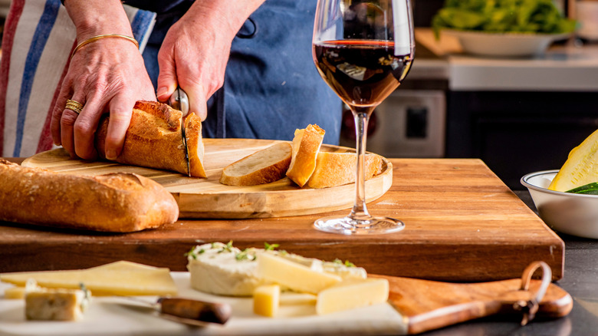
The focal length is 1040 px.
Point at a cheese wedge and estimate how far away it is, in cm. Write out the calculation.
Pixel: (294, 274)
Edges: (257, 264), (340, 281)
Apparent span = sqrt((340 - 257)**2 + (281 - 264)**2) = 85 px
Real span ~ 6.2 cm
Depth = focal length * real span / apparent span = 1040 * 6.2 / 85 = 75.9 cm
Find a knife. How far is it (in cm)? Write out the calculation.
Pixel: (188, 310)
Edges: (119, 297), (230, 316)
Apparent span = sqrt((230 - 119)**2 + (316 - 297)**2) = 113 px
Real span ~ 7.9 cm
Depth = focal length * real span / apparent span = 1040 * 7.9 / 113 = 72.7 cm
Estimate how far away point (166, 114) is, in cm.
112.3
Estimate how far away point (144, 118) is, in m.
1.130
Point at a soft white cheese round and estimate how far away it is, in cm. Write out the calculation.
Pixel: (244, 268)
Edges: (187, 268), (362, 268)
Apparent span = 362 - 187 = 175 px
Real span ~ 13.2 cm
Depth = focal length * real span / apparent span = 1040 * 13.2 / 175 = 78.4 cm
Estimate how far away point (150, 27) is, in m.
1.361
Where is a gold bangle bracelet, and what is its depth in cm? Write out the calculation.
Pixel: (103, 37)
Edges: (75, 47), (136, 40)
Apparent span = sqrt((136 - 75)**2 + (47 - 40)**2) = 61 px
Real span ~ 7.0 cm
Depth = focal length * real span / apparent span = 1040 * 7.0 / 61 = 119.3 cm
